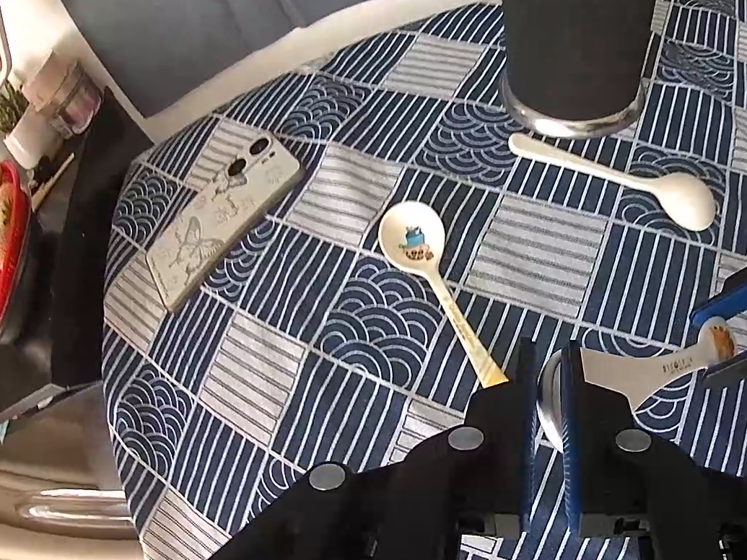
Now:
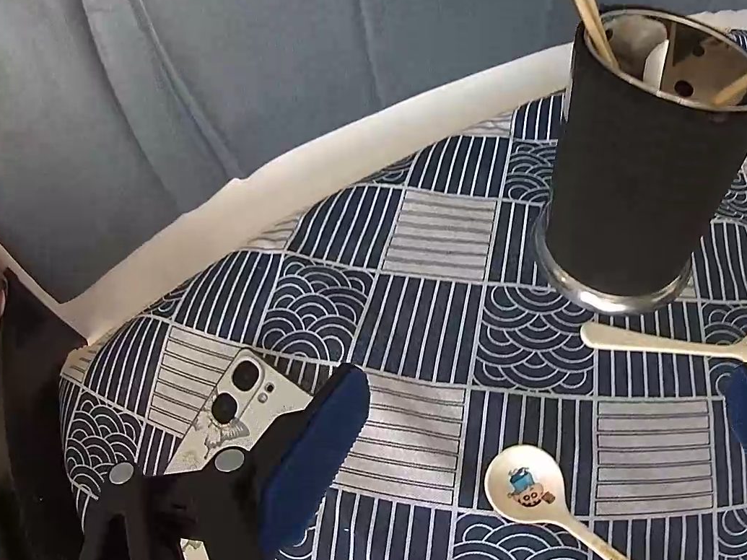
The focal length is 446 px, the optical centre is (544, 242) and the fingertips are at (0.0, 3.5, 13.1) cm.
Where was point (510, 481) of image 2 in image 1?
[405, 235]
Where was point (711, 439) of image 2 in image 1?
[598, 256]
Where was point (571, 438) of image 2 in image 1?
[468, 216]
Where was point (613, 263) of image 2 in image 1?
[545, 88]
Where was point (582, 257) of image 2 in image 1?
[519, 78]
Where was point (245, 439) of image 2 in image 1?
[242, 187]
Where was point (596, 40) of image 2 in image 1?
out of view
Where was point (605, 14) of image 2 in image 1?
out of view
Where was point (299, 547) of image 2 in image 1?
[246, 266]
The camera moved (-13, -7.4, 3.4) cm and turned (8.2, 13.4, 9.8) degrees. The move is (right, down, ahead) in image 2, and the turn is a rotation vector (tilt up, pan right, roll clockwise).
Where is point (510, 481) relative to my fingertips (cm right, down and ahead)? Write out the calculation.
Match in image 1: (405, 235)
Lens distortion: significant, but it mostly cancels in the depth
Corrected for the turn = (405, 235) rotated by (-8.2, -13.4, -9.8) degrees = (284, 338)
Shift in x = 284 − 510 = -226 px
Pixels from centre = 284 − 544 = -260 px
Depth = (focal length × move right − pixels from centre × move ahead) / shift = (446 × (-13) − (-260) × 3.4) / (-226) = (-5798 − (-884)) / (-226) = -4914 / (-226) = 21.7 cm
Right of the camera ≈ -1.9 cm
Down from the camera ≈ 12.9 cm
From the fingertips = (right, down, depth) − fingertips = (-1.9, 12.9, 21.7) − (0.0, 3.5, 13.1) = (-1.9, 9.4, 8.6) cm
Between the fingers? no
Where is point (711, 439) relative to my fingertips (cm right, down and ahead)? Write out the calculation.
Match in image 1: (598, 256)
Lens distortion: too large to triangulate
Depth by eye ≈ 24.3 cm
Right of the camera ≈ 10.3 cm
Down from the camera ≈ 12.2 cm
From the fingertips = (right, down, depth) − fingertips = (10.3, 12.2, 24.3) − (0.0, 3.5, 13.1) = (10.3, 8.7, 11.2) cm
Between the fingers? no
